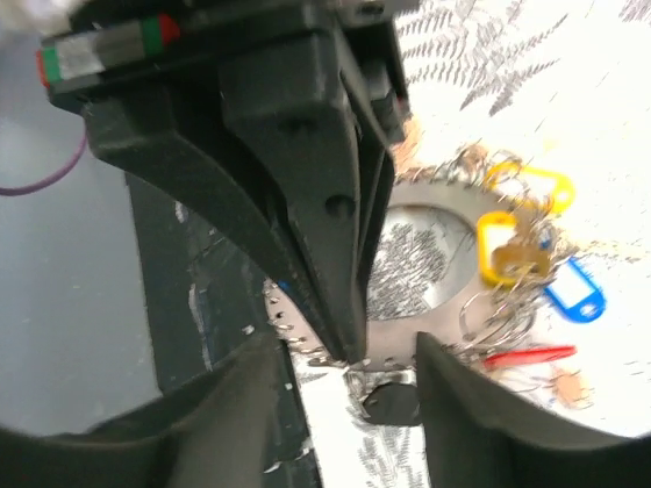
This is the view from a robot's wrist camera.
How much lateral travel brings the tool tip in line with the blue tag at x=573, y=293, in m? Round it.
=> 0.12 m to the right
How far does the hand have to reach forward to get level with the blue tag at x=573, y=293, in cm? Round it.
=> Around 6 cm
